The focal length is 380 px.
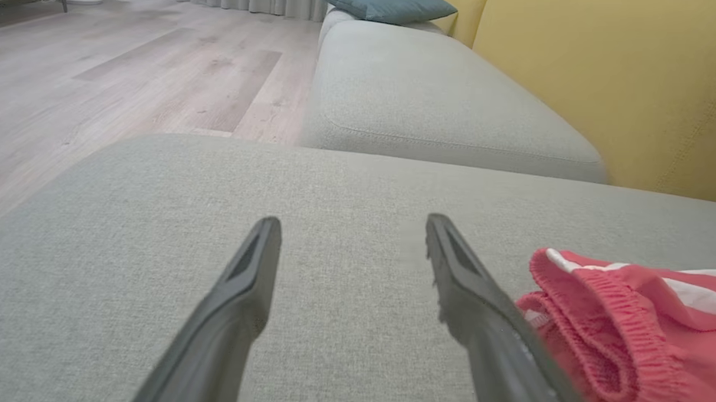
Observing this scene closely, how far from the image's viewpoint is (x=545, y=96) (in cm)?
97.0

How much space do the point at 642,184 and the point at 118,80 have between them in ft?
5.821

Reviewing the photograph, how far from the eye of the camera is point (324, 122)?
64.2cm

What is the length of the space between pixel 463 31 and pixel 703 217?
1432 mm

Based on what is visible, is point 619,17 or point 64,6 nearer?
point 619,17

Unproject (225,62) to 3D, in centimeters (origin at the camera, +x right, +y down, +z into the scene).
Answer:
(-68.6, -72.1, 191.2)

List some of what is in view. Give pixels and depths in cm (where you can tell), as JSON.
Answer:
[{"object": "blue pillow", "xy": [385, 1], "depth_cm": 154.2}, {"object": "yellow backrest", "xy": [627, 55], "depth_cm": 72.0}, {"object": "garment", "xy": [688, 346]}]

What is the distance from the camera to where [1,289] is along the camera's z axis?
22.7 cm

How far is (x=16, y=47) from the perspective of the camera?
1638 millimetres

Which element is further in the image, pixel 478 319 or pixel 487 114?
pixel 487 114

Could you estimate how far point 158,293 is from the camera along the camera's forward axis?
0.234 m

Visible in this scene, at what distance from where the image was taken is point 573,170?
659 mm

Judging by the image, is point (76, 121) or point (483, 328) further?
point (76, 121)

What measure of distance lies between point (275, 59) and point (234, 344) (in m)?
2.250

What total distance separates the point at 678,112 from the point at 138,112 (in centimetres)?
146.6

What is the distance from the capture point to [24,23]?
198.6 centimetres

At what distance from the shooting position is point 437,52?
1099mm

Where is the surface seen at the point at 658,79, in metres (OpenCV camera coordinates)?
(0.526, -0.213, 0.643)
